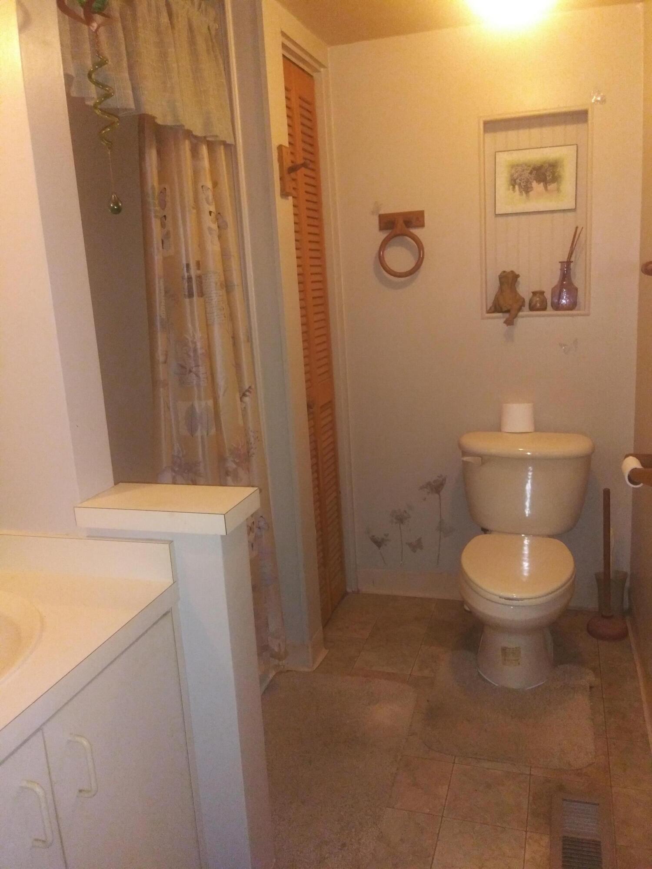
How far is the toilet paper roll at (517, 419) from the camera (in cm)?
249.0
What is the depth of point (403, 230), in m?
2.528
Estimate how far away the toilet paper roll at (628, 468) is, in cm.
172.8
